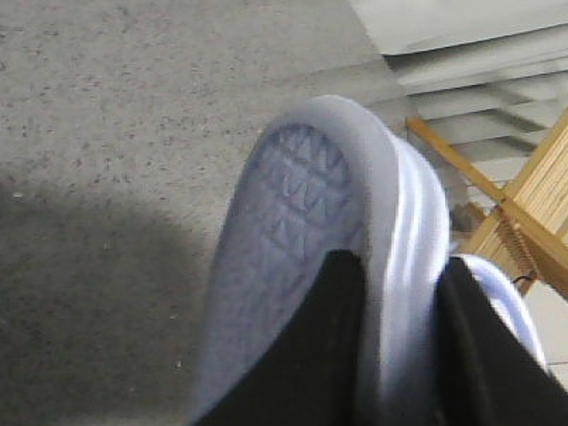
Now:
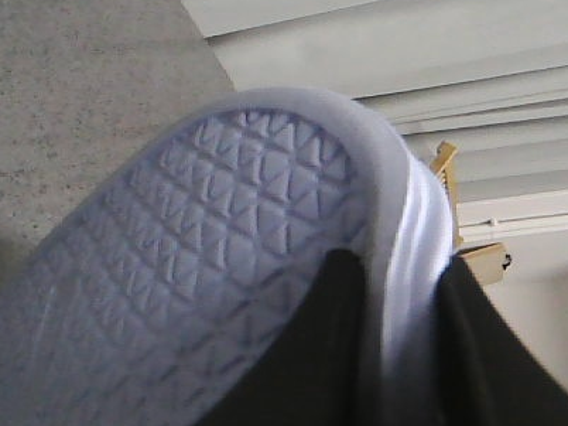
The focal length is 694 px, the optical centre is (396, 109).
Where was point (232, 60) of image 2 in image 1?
[366, 6]
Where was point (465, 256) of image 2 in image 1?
out of view
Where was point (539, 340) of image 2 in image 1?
out of view
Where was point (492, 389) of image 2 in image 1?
on the gripper
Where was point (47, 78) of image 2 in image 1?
[203, 29]
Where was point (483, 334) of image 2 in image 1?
on the gripper
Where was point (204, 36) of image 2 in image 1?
out of view
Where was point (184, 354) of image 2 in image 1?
hidden
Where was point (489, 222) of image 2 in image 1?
out of view
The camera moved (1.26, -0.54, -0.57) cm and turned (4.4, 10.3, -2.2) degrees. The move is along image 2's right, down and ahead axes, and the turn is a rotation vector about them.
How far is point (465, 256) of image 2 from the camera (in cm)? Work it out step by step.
In image 1: out of view, so can't triangulate
Estimated depth: about 158.2 cm
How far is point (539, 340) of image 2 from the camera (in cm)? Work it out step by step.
In image 1: out of view, so can't triangulate
Estimated depth: about 181.2 cm
